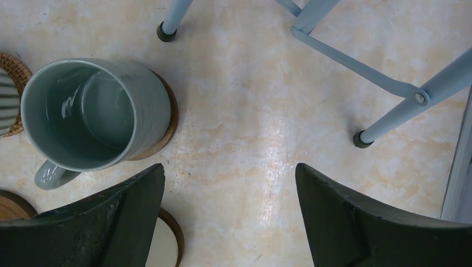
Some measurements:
Operator: Please determine how far apart the grey-blue cup located at (x=92, y=114) and the dark coaster located at (x=173, y=115) are.
Robot: about 8.8 cm
